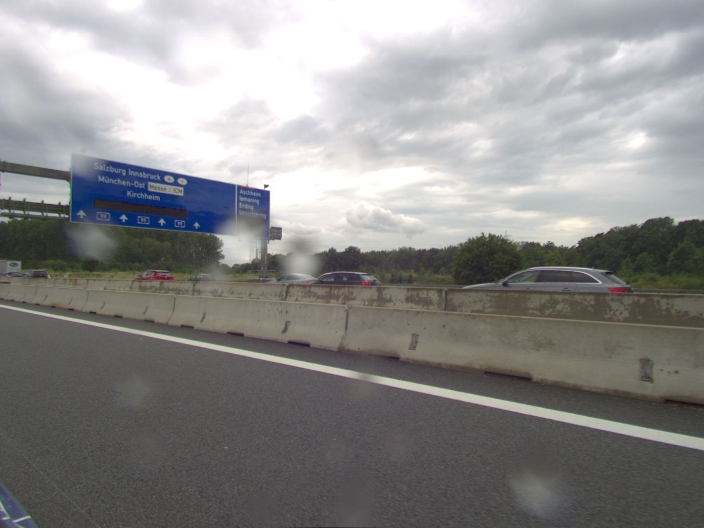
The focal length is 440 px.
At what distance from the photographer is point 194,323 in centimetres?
1061

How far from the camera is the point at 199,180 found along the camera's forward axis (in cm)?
4506

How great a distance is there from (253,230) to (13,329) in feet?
131

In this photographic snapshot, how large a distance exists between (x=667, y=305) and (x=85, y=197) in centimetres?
4048

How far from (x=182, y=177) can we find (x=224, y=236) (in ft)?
24.3

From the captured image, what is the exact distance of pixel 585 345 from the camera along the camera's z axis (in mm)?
5437

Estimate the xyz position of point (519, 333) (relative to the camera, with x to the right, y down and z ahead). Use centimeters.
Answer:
(222, 90, 591)

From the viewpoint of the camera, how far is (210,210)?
4601cm

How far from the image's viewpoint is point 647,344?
16.7 ft

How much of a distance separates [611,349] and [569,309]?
4547 millimetres

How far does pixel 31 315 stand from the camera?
14797 millimetres

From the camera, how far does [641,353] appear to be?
16.6 ft

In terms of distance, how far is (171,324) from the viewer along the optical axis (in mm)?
11230

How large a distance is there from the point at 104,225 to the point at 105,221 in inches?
16.0

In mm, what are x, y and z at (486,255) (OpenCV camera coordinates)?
(16870, -992, 56053)

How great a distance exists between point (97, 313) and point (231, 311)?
7165 mm

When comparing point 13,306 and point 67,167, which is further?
point 67,167

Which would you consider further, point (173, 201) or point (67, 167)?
point (173, 201)

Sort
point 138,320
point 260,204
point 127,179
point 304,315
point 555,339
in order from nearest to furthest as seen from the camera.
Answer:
point 555,339 → point 304,315 → point 138,320 → point 127,179 → point 260,204

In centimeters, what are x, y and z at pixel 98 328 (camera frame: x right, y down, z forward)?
(-662, 162, 1119)

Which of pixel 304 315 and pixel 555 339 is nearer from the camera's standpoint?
pixel 555 339

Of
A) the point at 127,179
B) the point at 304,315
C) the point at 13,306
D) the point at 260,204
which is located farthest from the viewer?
the point at 260,204

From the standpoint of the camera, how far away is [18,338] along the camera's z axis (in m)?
9.41
